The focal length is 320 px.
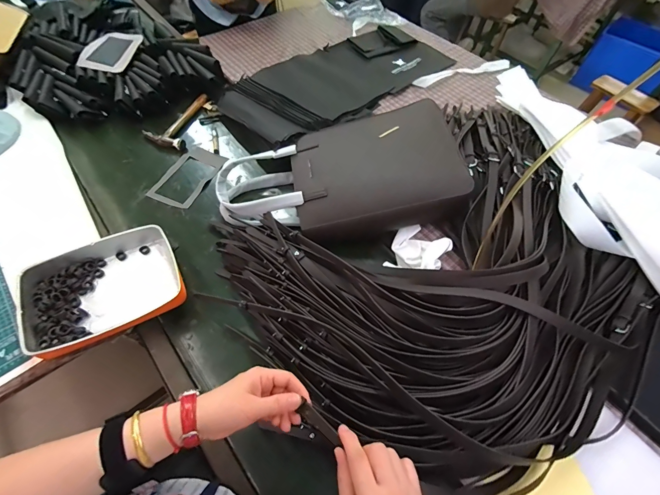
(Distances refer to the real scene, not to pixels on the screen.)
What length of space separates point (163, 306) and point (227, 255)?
0.167 m

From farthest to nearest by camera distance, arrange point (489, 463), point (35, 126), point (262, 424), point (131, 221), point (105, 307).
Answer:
point (35, 126)
point (131, 221)
point (105, 307)
point (262, 424)
point (489, 463)

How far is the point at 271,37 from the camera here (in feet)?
3.867

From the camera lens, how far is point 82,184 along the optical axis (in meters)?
0.804

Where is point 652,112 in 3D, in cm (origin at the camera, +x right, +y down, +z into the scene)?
(153.3, -64.3, 152.6)

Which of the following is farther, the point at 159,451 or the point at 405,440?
the point at 405,440

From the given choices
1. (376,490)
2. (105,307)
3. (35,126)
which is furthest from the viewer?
(35,126)

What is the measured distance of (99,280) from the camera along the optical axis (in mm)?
645

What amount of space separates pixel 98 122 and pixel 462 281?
1045 millimetres

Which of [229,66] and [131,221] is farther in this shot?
[229,66]

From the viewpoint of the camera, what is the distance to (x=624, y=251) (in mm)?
650

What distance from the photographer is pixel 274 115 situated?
0.875 metres

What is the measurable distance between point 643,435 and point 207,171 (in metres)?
1.059

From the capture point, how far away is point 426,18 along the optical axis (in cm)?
195.4

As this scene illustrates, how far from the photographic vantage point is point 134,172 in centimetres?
83.4

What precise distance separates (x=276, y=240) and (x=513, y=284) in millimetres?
463

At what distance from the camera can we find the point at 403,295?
1.993ft

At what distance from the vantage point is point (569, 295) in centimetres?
61.7

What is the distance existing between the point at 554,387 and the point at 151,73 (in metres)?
1.221

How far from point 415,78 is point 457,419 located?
99.5 centimetres

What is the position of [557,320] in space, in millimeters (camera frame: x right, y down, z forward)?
(391, 125, 552)

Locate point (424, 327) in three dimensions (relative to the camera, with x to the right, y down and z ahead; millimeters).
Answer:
(165, 140, 560)
